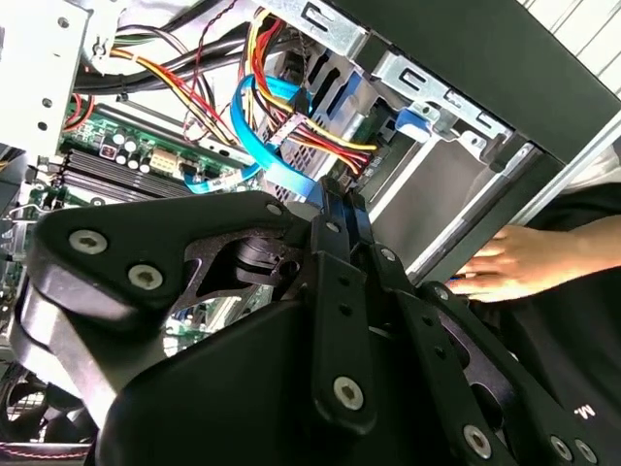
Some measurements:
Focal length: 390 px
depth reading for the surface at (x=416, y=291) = 4.9 in
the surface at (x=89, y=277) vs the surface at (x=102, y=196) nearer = The surface at (x=89, y=277)
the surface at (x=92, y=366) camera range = 2.5 in
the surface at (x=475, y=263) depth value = 18.3 in
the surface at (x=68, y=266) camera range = 2.5 in
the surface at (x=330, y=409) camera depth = 2.4 in
